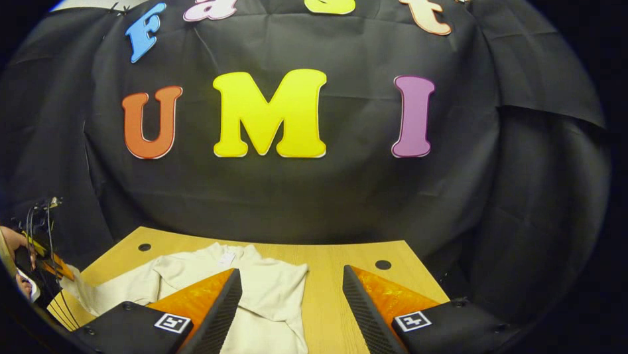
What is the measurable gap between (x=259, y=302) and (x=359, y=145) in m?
0.581

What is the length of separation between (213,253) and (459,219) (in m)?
0.979

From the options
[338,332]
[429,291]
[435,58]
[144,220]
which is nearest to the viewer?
[338,332]

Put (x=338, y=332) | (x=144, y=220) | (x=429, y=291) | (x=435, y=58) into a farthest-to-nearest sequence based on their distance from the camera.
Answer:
(x=144, y=220) → (x=435, y=58) → (x=429, y=291) → (x=338, y=332)

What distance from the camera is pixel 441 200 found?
2.384 ft

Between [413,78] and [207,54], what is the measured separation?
713 millimetres

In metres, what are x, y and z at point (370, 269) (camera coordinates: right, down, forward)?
(0.191, 0.340, 0.616)

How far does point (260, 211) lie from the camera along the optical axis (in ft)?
2.350

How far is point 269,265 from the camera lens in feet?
1.984

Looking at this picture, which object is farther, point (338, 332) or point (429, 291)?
point (429, 291)

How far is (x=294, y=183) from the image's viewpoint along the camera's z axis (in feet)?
2.249

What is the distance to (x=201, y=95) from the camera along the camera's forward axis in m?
0.583

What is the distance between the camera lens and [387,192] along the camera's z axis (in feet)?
2.343

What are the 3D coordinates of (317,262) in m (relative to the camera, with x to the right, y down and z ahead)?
(0.016, 0.321, 0.655)

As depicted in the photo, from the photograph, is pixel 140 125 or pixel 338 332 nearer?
pixel 338 332

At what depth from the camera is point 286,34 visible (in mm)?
555

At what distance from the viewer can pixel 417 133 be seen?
64.9 cm

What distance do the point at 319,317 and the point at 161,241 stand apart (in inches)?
26.48

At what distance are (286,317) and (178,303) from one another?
435 mm

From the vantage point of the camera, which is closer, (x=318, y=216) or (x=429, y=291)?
(x=429, y=291)

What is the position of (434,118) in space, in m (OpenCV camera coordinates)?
(0.432, -0.230, 0.635)

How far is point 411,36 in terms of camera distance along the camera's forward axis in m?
0.556

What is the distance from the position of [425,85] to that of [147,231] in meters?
1.292
